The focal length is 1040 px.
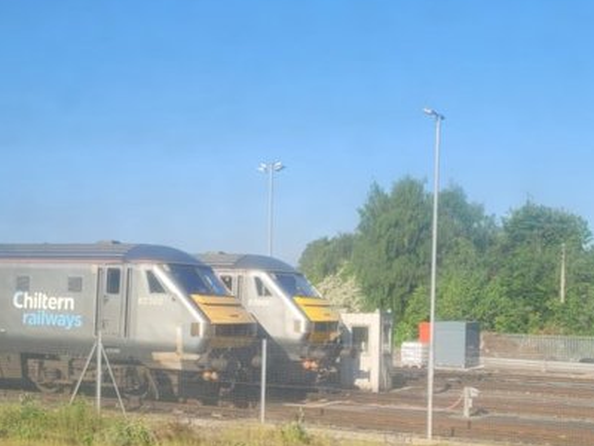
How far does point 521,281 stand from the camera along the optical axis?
60830mm

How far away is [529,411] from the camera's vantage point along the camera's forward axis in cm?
2390

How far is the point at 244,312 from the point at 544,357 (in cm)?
2678

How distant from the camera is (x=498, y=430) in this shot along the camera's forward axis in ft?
65.6

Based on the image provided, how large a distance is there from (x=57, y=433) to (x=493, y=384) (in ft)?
58.9

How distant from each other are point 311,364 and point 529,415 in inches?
212

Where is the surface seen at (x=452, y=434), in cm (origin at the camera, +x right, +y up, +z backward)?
(283, -387, -1895)

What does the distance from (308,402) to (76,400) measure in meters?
5.66

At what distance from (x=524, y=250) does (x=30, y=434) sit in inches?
2224

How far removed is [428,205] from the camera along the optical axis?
7302 cm

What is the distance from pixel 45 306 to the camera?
74.5 feet

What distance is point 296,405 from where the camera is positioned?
21.5 m

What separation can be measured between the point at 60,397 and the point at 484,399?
10070 mm

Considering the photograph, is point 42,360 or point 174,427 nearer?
point 174,427

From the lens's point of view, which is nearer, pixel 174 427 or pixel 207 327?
pixel 174 427

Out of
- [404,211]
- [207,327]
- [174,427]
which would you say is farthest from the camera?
[404,211]

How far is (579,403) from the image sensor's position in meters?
26.1

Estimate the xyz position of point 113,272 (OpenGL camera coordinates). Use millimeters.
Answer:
(-3942, -1071, -22239)

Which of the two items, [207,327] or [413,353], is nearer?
[207,327]

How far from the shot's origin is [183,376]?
71.8 feet

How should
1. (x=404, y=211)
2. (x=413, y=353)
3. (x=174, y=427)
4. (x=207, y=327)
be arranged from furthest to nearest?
(x=404, y=211)
(x=413, y=353)
(x=207, y=327)
(x=174, y=427)

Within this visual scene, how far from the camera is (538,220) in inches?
3063

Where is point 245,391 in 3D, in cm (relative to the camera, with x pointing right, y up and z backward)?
(-109, -361, -2206)
